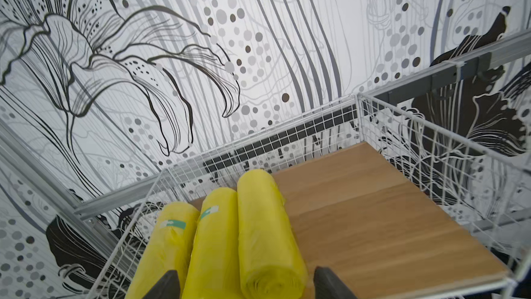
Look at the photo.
forward gap from the gripper tips along the gripper's axis to the yellow roll at (272, 266) = 36mm
the yellow roll at (272, 266) lateral displacement from the gripper axis = right: 19mm
